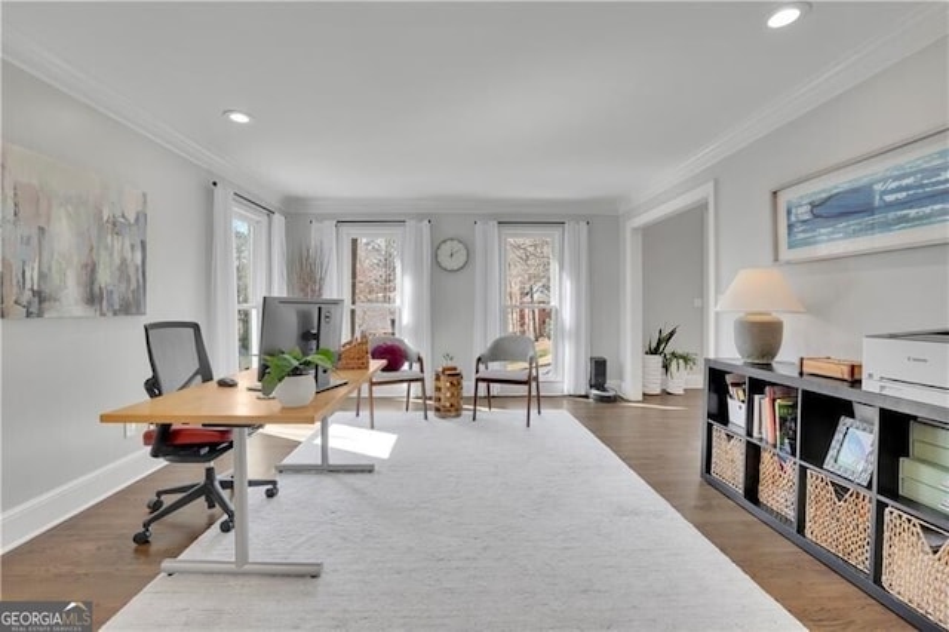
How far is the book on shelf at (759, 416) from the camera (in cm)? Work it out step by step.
Edge pixels: (759, 394), (759, 439)
Real size ~ 24.6 cm
Apparent size = 439 - 394 = 45 px
Focal length ~ 460 px
Depth = focal length * real size / apparent size = 460 * 24.6 / 45 = 251.5 cm
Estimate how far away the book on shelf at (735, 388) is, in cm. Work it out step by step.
Edge pixels: (736, 374), (736, 401)
Real size ~ 16.4 cm
Apparent size = 401 - 374 = 27 px
Depth = focal length * real size / apparent size = 460 * 16.4 / 27 = 279.4 cm
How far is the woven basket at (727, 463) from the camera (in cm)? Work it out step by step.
Edge pixels: (713, 425), (742, 492)
Real size ~ 42.9 cm
Apparent size = sqrt((742 - 713)**2 + (492 - 425)**2) = 73 px
Depth = focal length * real size / apparent size = 460 * 42.9 / 73 = 270.3 cm
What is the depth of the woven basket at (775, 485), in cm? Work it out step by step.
Edge pixels: (761, 449), (792, 521)
Real size ~ 40.4 cm
Apparent size = sqrt((792 - 761)**2 + (521 - 449)**2) = 78 px
Depth = focal length * real size / apparent size = 460 * 40.4 / 78 = 238.3 cm
